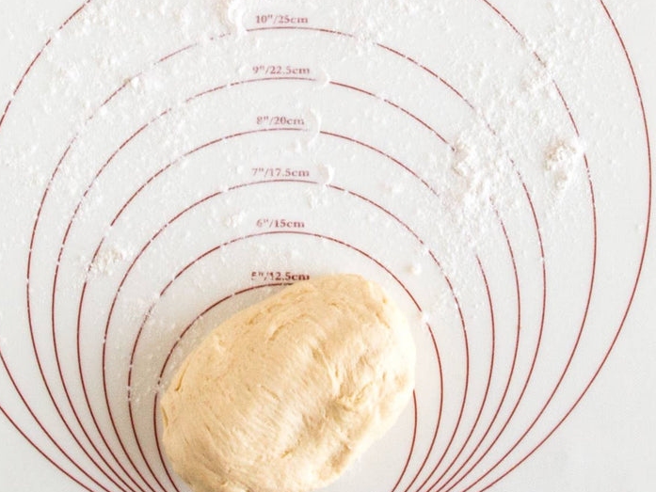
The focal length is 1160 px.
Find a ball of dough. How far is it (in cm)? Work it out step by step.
Location: (289, 391)
Endpoints: (178, 472), (400, 310)
Apparent size = √((400 − 178)² + (472 − 310)²) = 275 px
Real size ≈ 13.6 cm
Depth = focal length × real size / apparent size = 1160 × 13.6 / 275 = 57.4 cm
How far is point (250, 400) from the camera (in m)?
0.568
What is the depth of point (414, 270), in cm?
61.6
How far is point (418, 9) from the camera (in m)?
0.613
